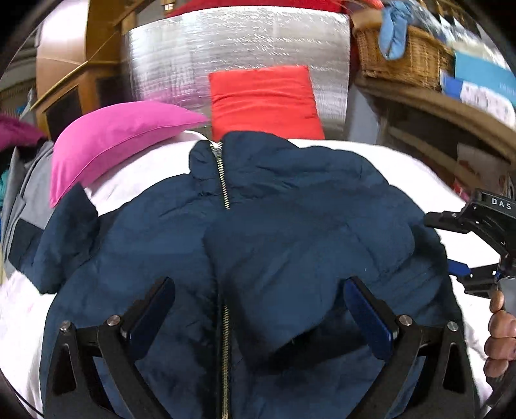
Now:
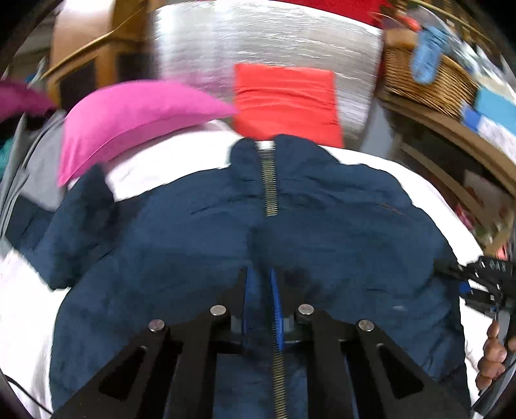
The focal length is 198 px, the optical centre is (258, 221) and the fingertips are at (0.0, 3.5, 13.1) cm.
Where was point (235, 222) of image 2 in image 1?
[196, 220]
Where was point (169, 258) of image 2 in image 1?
[139, 259]
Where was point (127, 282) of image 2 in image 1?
[102, 283]
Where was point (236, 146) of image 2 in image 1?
[193, 150]
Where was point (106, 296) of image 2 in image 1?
[84, 296]
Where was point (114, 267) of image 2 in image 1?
[92, 271]
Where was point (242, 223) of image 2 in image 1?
[201, 220]
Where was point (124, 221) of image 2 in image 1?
[103, 231]
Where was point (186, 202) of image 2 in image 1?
[153, 208]
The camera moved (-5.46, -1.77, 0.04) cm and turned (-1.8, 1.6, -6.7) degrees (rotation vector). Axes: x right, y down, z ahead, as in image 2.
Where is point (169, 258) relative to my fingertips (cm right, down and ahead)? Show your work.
Match in image 1: (139, 259)
Lens distortion: too large to triangulate
Depth ≈ 17.7 cm
Right of the camera ≈ -8.7 cm
Down from the camera ≈ 3.6 cm
From the fingertips = (right, down, depth) - fingertips = (-8.7, 3.6, 17.7) - (0.0, 3.5, 13.1) = (-8.7, 0.1, 4.6) cm
Is that point where the fingertips would close? no
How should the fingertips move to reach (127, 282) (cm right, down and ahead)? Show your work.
Match in image 1: (102, 283)
Lens distortion: too large to triangulate
Depth ≈ 15.1 cm
Right of the camera ≈ -12.4 cm
Down from the camera ≈ 5.8 cm
From the fingertips = (right, down, depth) - fingertips = (-12.4, 5.8, 15.1) - (0.0, 3.5, 13.1) = (-12.4, 2.3, 2.0) cm
Is that point where the fingertips would close? no
